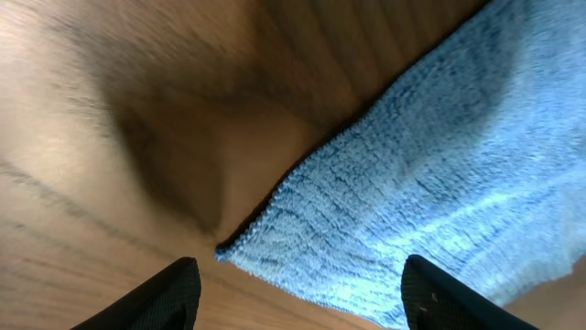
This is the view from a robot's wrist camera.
Operator: Follow the gripper's pointing line: does it get within 0.033 m of the blue cloth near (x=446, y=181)?
A. Yes
B. No
Robot: B. No
Operator: How far should the end effector advance along its axis to be level with the blue cloth?
A. 0.049 m
B. 0.097 m
C. 0.069 m
Robot: A. 0.049 m
